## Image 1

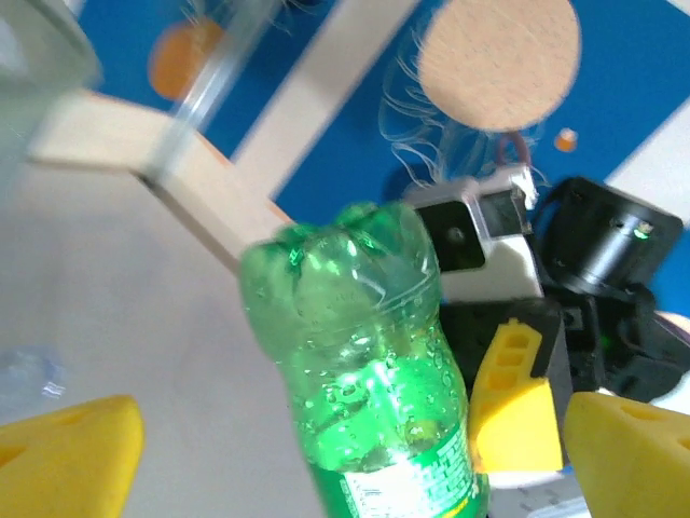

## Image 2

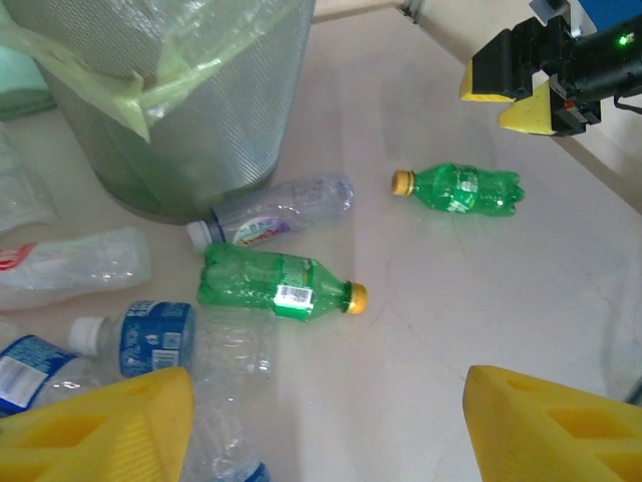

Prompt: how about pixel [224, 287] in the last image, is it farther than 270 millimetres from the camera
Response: Yep.

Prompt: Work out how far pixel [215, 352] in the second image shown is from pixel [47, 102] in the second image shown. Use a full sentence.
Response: The distance from pixel [215, 352] in the second image shown to pixel [47, 102] in the second image shown is 383 millimetres.

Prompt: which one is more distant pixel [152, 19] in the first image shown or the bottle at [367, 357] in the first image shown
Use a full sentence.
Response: Of the two, pixel [152, 19] in the first image shown and the bottle at [367, 357] in the first image shown, the farther is pixel [152, 19] in the first image shown.

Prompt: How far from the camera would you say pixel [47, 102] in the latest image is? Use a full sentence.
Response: Pixel [47, 102] in the latest image has a depth from the camera of 467 millimetres.

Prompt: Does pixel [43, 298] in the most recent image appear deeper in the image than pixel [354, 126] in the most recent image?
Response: Nope.

